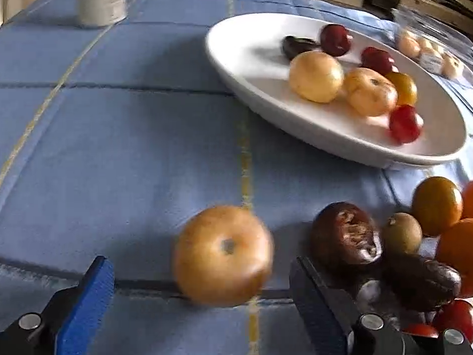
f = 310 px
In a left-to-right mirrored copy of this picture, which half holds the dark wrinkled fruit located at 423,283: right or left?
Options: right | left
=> left
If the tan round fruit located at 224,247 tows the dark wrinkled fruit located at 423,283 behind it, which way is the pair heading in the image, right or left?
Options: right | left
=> left
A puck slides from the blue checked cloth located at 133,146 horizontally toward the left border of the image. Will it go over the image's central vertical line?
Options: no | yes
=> no
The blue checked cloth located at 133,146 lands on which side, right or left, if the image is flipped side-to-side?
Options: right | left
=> right
